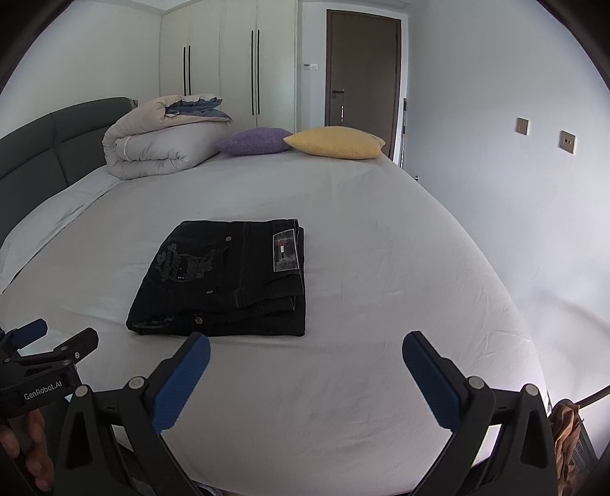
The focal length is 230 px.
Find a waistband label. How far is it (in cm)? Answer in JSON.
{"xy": [285, 250], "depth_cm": 35.1}
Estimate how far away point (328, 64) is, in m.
2.02
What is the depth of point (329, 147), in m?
0.89
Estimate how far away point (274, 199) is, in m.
0.59
